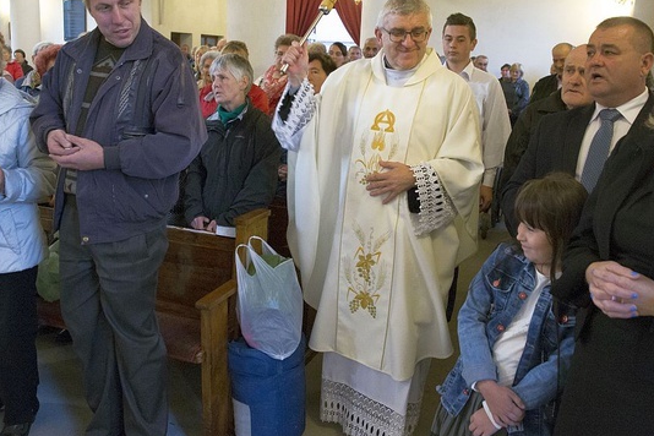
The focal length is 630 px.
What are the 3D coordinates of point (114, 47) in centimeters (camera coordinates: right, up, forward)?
(-69, 55, 200)

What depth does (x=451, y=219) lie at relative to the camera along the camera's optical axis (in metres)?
2.31

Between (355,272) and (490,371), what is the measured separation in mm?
711

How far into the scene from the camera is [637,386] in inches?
50.3

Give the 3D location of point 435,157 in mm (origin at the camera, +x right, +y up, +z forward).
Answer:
(396, 223, 2298)

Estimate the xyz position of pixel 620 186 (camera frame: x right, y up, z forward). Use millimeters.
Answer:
(603, 65, 1298)

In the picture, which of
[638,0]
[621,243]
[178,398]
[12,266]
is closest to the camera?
[621,243]

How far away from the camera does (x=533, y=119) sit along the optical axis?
278cm

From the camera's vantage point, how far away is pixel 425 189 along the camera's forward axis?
216 cm

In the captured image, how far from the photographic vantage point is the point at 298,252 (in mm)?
2535

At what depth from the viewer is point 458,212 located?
229 cm

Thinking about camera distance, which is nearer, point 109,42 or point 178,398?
point 109,42

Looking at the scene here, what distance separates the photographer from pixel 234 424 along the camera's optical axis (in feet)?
7.94

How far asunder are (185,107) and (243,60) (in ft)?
2.61

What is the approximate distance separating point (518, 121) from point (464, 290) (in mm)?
1648

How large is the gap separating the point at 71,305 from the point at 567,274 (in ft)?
5.13

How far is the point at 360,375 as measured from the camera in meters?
2.43

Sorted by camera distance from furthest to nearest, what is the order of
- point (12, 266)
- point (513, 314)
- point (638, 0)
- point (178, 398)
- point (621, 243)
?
point (638, 0) → point (178, 398) → point (12, 266) → point (513, 314) → point (621, 243)

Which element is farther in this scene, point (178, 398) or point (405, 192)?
point (178, 398)

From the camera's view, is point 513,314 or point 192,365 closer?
point 513,314

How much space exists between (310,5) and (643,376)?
16.5 m

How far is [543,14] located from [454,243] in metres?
11.3

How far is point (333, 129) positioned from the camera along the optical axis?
2.42 metres
